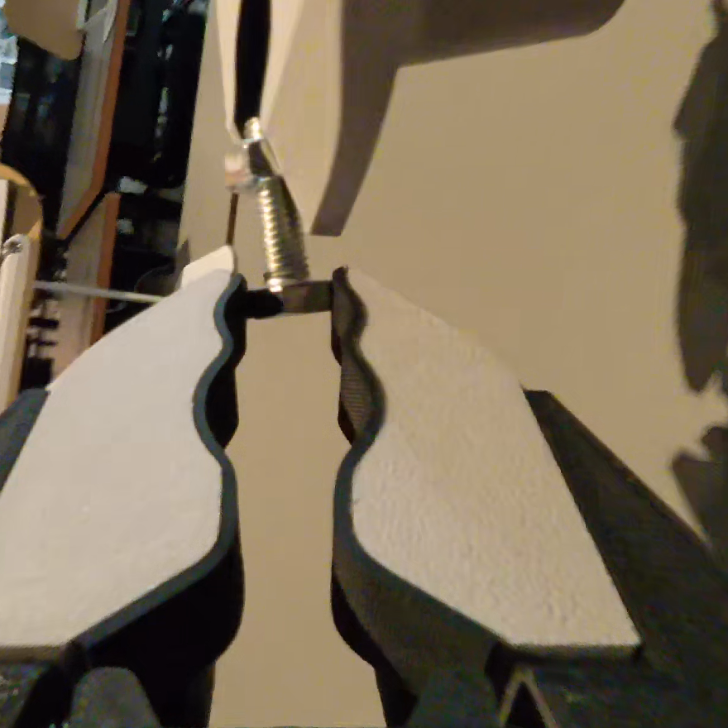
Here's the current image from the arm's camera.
Query: How much further from the lens than point [689, 603] is the bolt at [274, 222]?
Result: Close to 4.7 cm.
Query: Would you say point [377, 110] sits under 5 cm away from the camera?
Result: No
Query: Estimate the camera's range to point [287, 498].
Result: Estimated at 39.9 cm.
Query: How much distance separates the camera from point [463, 352]?
Result: Close to 10.8 cm.
